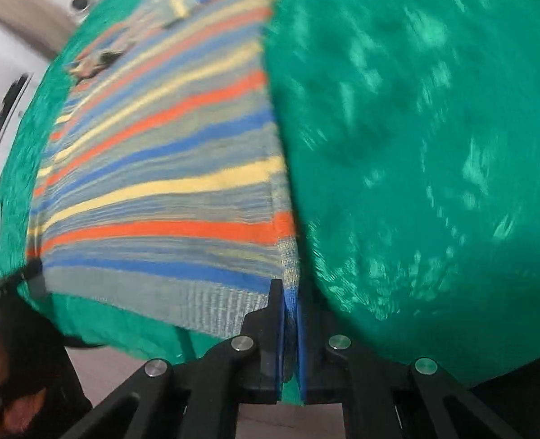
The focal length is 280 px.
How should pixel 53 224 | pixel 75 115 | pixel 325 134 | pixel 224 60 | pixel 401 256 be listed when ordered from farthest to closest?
pixel 75 115 > pixel 53 224 > pixel 224 60 > pixel 325 134 > pixel 401 256

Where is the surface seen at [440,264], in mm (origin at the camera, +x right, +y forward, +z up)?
(69, 96, -19)

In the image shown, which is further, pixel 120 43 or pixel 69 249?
pixel 120 43

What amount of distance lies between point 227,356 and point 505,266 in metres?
0.112

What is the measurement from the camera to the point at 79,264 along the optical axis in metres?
0.192

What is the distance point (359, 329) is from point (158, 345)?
129 millimetres

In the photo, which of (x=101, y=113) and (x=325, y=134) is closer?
(x=325, y=134)

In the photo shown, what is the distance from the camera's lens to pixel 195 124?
169 mm

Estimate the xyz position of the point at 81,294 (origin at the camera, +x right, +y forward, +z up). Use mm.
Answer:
(-158, 186, -63)

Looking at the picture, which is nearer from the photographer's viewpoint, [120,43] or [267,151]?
[267,151]

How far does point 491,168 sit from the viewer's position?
92 millimetres

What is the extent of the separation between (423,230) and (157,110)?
0.200 metres

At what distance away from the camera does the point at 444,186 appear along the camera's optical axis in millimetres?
101

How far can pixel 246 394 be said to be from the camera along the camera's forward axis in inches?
2.60

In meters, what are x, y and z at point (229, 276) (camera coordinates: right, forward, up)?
(-0.020, 0.130, -0.027)

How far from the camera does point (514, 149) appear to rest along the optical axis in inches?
3.42

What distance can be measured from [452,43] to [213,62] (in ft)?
0.549

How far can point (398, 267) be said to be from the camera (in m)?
0.105

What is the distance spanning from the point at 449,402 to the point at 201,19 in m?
0.319

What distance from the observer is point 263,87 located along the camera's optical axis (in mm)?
154

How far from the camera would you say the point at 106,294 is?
0.170 metres

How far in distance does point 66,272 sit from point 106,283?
75 millimetres

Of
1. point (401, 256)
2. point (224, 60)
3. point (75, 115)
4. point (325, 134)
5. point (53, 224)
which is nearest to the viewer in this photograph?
point (401, 256)
